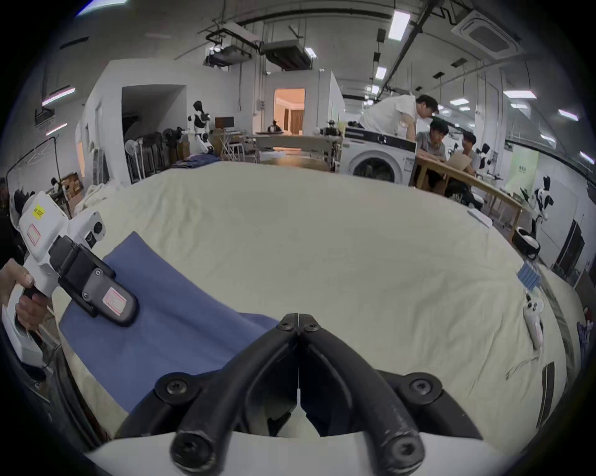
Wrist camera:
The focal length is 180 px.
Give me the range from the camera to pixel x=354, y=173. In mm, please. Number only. 1295
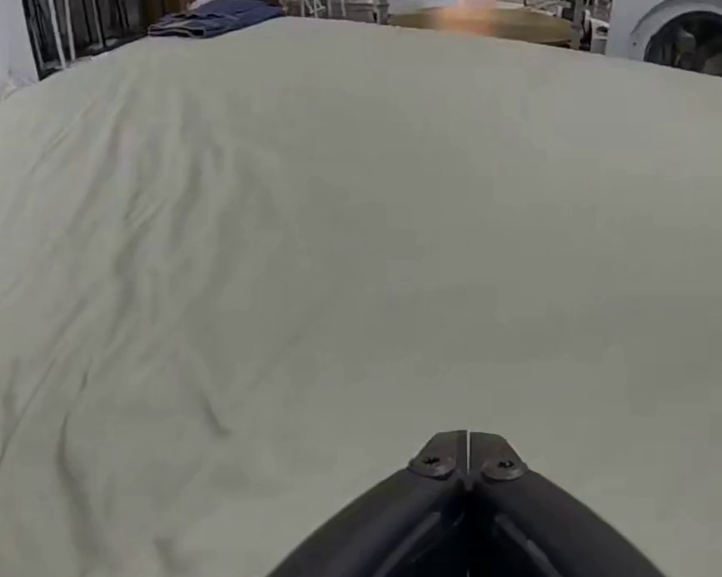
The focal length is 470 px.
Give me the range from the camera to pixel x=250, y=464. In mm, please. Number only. 210
